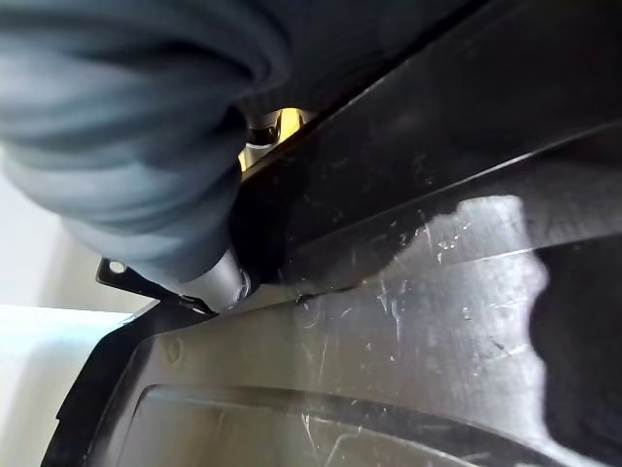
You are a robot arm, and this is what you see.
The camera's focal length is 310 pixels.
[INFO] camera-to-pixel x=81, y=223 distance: 9 centimetres
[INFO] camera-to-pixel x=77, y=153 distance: 7 centimetres
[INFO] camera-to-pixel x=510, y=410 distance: 8 centimetres
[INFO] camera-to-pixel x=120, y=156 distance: 7 centimetres
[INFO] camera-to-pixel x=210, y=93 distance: 7 centimetres
